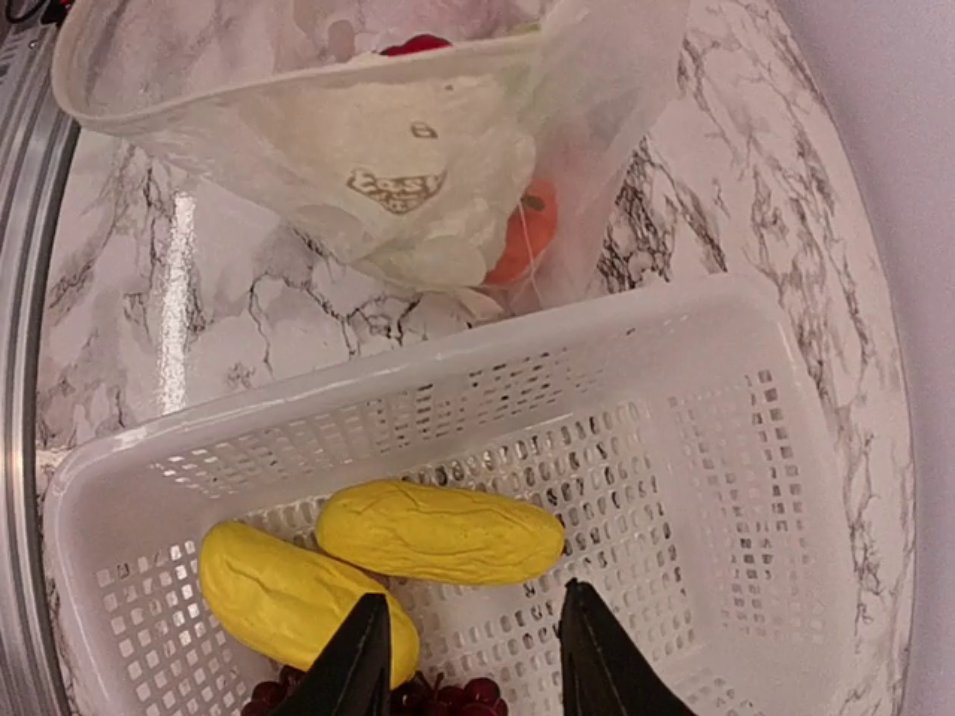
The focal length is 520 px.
<question>How far does the white perforated basket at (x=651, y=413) sit to either side of the jaws?</question>
<answer>12 centimetres right, roughly.</answer>
<question>Give me the range from the camera to the white perforated basket.</question>
<answer>Its depth is about 31 centimetres.</answer>
